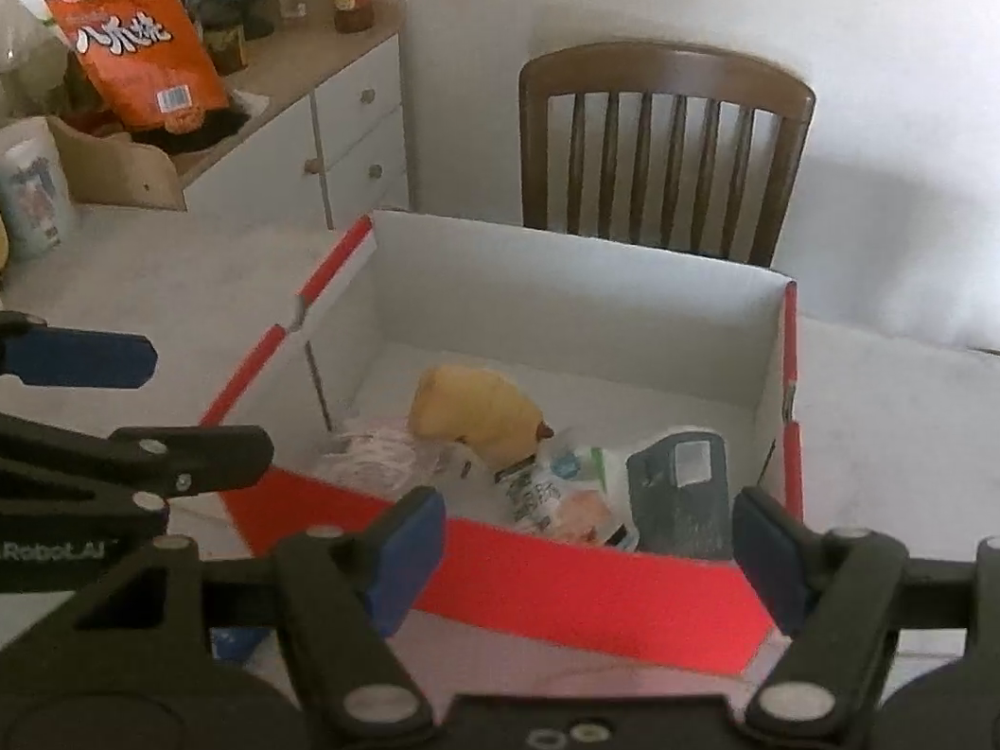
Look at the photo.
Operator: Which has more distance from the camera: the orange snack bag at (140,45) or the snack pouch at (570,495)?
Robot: The orange snack bag.
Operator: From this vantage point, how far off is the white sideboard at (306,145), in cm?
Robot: 88.1cm.
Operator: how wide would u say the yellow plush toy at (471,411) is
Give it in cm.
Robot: 4.5cm.
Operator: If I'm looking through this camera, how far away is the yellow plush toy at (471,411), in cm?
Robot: 36.5cm.
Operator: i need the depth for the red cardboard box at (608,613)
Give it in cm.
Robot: 30.0cm.
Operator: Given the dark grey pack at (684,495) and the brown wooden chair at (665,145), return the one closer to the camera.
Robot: The dark grey pack.
